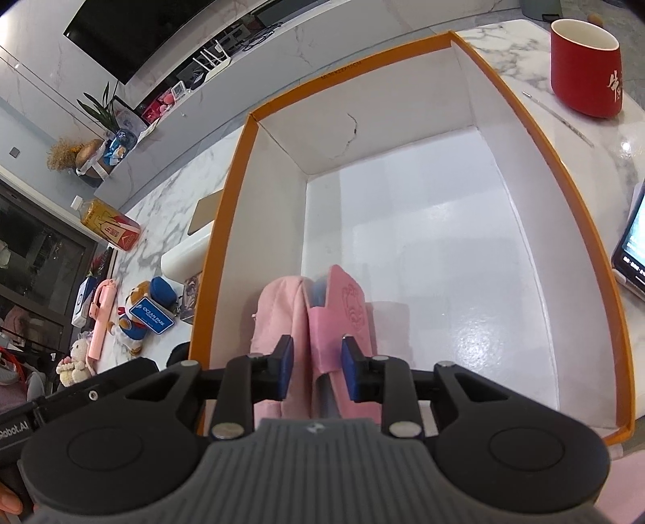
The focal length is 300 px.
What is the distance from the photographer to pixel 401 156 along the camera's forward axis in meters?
0.286

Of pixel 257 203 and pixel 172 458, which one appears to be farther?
pixel 257 203

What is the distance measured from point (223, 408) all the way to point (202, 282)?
0.131 meters

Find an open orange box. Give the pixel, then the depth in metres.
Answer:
(560,169), 0.098 metres

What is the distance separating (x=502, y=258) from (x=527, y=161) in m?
0.080

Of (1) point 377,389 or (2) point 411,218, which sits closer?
(1) point 377,389

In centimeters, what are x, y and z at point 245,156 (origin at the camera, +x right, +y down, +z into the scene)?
(-7.0, -10.4, 24.7)

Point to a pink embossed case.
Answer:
(351,306)

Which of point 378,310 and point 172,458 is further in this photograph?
point 378,310

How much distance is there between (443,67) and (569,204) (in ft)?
0.616

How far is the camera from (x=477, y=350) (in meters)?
0.184

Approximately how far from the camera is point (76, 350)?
47.0 centimetres

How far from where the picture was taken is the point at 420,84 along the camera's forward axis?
0.227 metres

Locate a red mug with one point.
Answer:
(585, 69)

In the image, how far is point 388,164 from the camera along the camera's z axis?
0.289 metres

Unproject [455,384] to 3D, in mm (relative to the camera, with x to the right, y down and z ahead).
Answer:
(36, 30, 74)

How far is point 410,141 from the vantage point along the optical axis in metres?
0.286

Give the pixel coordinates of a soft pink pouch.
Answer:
(273, 310)

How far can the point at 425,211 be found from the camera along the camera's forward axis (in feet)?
0.815

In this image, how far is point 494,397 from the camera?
0.222 ft

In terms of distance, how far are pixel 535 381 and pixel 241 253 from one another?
8.91 inches
